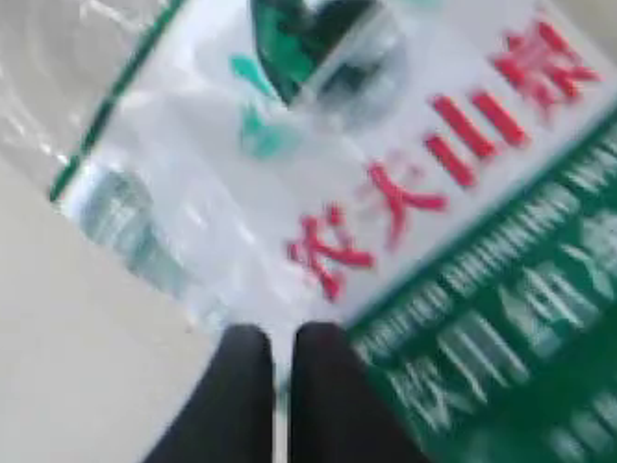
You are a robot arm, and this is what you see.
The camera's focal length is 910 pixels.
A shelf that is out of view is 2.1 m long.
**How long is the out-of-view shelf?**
2.1 m

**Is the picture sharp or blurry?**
Blurry

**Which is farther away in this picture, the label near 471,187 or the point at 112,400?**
Looks like the point at 112,400.

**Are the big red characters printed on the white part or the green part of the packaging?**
White

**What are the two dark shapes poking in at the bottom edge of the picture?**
They look like the tips of the gripper's two black fingers.

